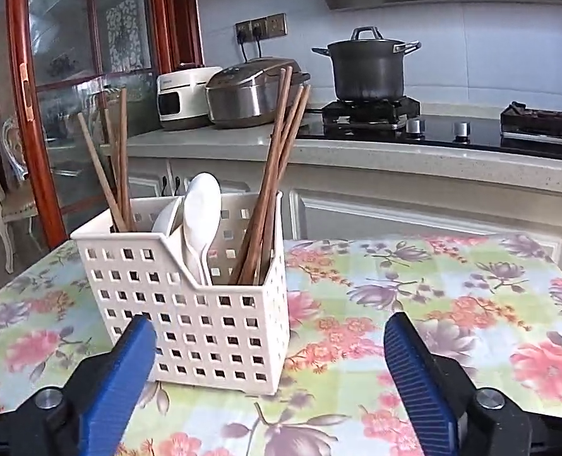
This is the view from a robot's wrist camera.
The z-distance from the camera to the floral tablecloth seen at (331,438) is 25.4cm.
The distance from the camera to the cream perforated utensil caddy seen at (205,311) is 27.1cm.
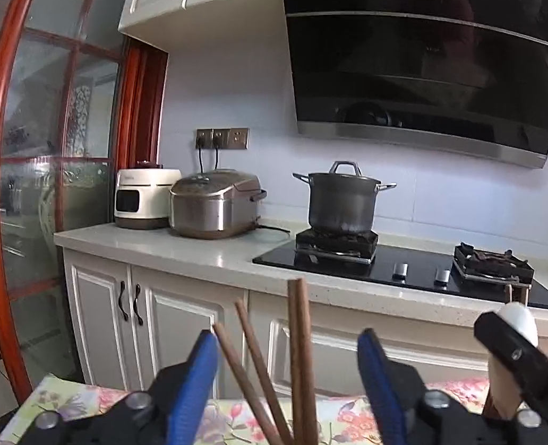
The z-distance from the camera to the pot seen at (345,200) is 85.7cm.
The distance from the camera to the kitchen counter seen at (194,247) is 92.4cm.
